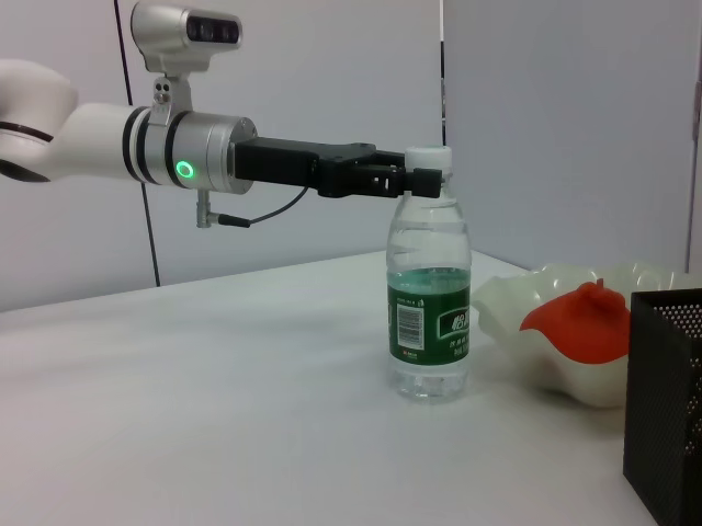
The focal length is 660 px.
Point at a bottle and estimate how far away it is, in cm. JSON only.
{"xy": [428, 240], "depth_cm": 45.4}
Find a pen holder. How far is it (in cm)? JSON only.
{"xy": [664, 388], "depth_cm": 32.1}
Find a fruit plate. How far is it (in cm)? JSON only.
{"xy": [502, 301], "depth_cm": 56.3}
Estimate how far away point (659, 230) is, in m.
0.611
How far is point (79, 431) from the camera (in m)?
0.472
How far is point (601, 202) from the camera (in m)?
0.671
